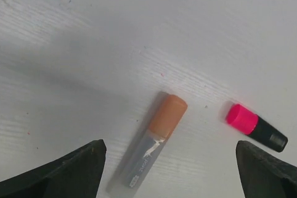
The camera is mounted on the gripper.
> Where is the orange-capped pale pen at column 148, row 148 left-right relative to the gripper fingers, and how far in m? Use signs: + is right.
-0.025
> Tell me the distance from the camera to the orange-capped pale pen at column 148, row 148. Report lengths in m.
0.238
